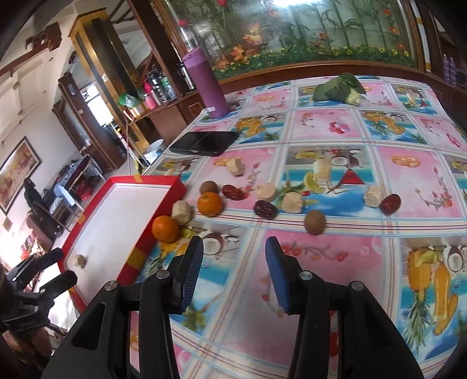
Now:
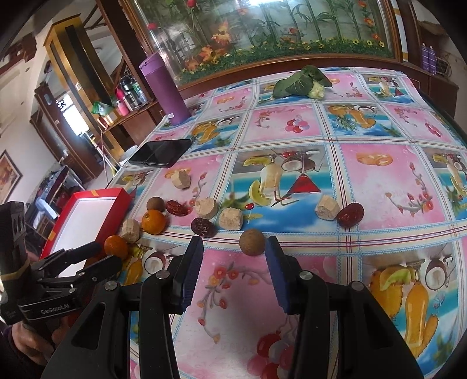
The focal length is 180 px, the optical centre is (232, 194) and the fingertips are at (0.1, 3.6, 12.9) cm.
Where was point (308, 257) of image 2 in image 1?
[359, 237]
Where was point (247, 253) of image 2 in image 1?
[311, 232]
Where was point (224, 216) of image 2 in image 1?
[287, 199]
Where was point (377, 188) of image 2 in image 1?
[408, 185]
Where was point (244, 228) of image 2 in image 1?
[304, 211]
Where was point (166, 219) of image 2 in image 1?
[222, 202]
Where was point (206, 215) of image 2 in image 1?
[267, 199]
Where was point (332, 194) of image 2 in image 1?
[374, 187]
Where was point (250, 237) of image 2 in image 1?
[315, 217]
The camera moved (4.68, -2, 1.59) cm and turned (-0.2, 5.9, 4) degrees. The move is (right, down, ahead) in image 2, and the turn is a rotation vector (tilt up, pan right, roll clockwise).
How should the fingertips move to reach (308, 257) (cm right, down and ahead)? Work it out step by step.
Match in image 1: (359, 237)
Lens distortion: large, but it has little effect on this depth
With the camera's turn undone = (359, 237) rotated by (0.2, -5.9, -4) degrees = (335, 226)
Shift in y = 226 - 257 = -31 px
Pixels from centre = 226 - 194 = 32 px
Depth = (focal length · move down - pixels from centre · move ahead) / shift = (180 · (-2) - 32 · 1.59) / (-31) = (-360 - 50.88) / (-31) = -410.88 / (-31) = 13.3 cm
Right of the camera ≈ 6.3 cm
Down from the camera ≈ 5.2 cm
From the fingertips = (right, down, depth) - fingertips = (6.3, 5.2, 13.3) - (0.1, 3.6, 12.9) = (6.2, 1.6, 0.4) cm
Between the fingers? no
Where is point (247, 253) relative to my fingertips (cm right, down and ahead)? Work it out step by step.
Match in image 1: (311, 232)
Lens distortion: too large to triangulate
Depth by eye ≈ 14.6 cm
Right of the camera ≈ 1.3 cm
Down from the camera ≈ 5.0 cm
From the fingertips = (right, down, depth) - fingertips = (1.3, 5.0, 14.6) - (0.1, 3.6, 12.9) = (1.2, 1.4, 1.7) cm
Between the fingers? maybe
